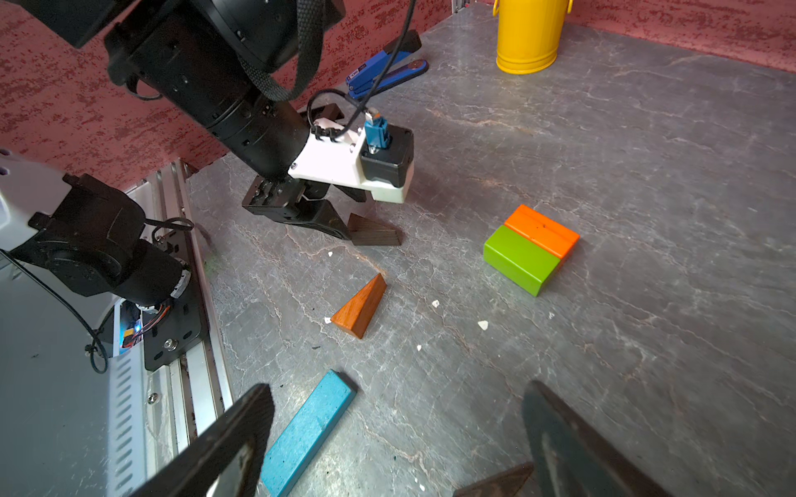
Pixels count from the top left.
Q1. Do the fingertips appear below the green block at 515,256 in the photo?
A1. yes

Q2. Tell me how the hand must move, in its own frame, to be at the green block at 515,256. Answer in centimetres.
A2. 11 to the right, 4 down, 16 forward

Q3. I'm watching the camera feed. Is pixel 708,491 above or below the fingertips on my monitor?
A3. below

